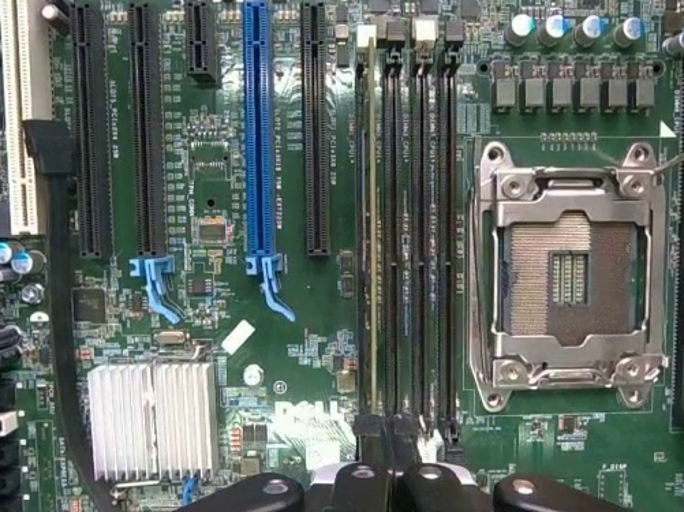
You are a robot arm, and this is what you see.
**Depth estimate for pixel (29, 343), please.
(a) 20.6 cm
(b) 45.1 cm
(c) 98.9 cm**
(a) 20.6 cm

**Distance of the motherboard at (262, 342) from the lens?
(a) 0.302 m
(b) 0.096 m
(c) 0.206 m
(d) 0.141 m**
(c) 0.206 m

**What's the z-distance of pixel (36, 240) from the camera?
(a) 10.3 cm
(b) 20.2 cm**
(b) 20.2 cm

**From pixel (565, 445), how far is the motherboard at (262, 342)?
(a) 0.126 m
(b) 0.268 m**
(a) 0.126 m

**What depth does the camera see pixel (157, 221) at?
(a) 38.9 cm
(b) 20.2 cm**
(b) 20.2 cm

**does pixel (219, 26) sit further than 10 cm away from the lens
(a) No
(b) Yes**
(b) Yes

